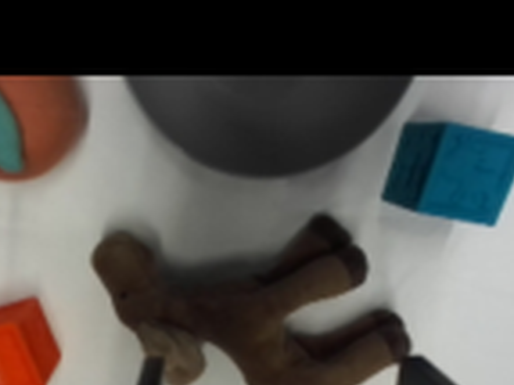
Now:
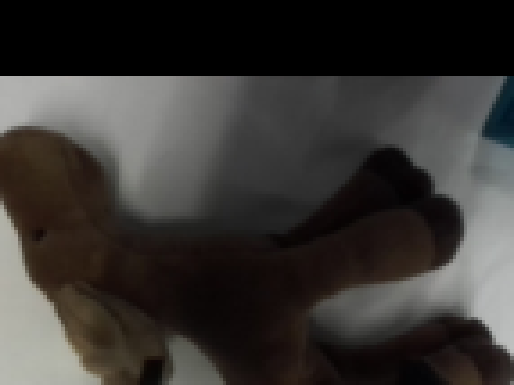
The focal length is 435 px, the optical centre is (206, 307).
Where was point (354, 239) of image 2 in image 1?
[302, 278]
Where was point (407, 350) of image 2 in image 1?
[350, 336]
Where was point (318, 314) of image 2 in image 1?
[289, 322]
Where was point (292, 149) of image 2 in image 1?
[264, 221]
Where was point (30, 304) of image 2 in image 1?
[111, 331]
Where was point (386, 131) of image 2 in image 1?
[321, 203]
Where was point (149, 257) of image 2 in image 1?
[186, 301]
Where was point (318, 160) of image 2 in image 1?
[281, 225]
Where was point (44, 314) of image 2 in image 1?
[120, 337]
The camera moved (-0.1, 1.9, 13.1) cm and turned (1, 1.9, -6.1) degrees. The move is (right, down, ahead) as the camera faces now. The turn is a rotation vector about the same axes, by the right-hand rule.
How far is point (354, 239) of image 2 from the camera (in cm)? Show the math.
Same point in image 1: (302, 278)
Lens distortion: small
With the camera's turn undone = (302, 278) rotated by (-1, -1.9, 6.1) degrees = (289, 295)
Disparity in x = 289 - 354 = -65 px
Pixels from centre = 289 - 206 = 83 px
Depth = (focal length × move right - pixels from centre × move ahead) / disparity = (435 × (-0.1) - 83 × 13.1) / (-65) = (-43.5 - 1087.3) / (-65) = -1130.8 / (-65) = 17.4 cm
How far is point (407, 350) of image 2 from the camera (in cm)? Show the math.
Same point in image 1: (350, 336)
Lens distortion: small
With the camera's turn undone = (350, 336) rotated by (-1, -1.9, 6.1) degrees = (330, 358)
Disparity in x = 330 - 407 = -77 px
Pixels from centre = 330 - 206 = 124 px
Depth = (focal length × move right - pixels from centre × move ahead) / disparity = (435 × (-0.1) - 124 × 13.1) / (-77) = (-43.5 - 1624.4) / (-77) = -1667.9 / (-77) = 21.7 cm
